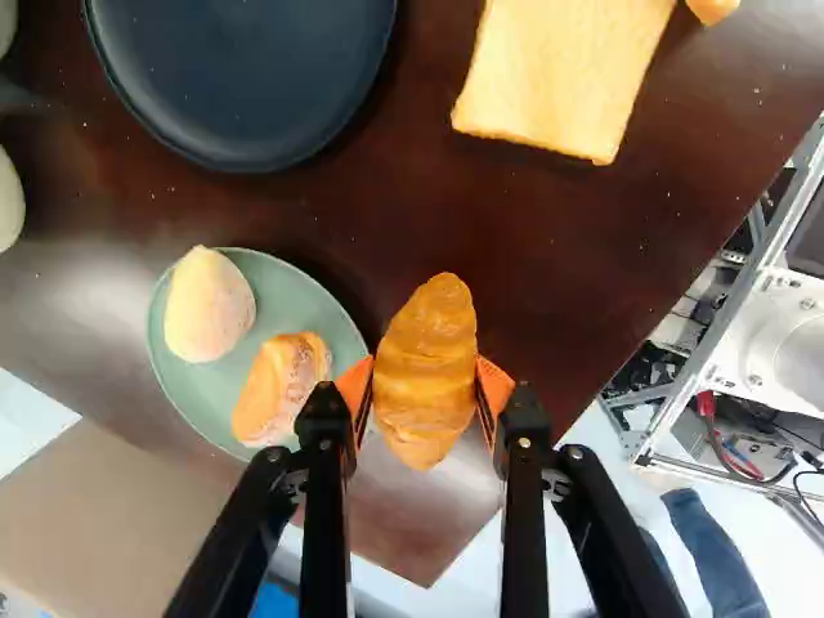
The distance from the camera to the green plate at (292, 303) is 11.6 in.
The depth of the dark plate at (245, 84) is 9.2 in.
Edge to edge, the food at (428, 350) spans 2.2 in.
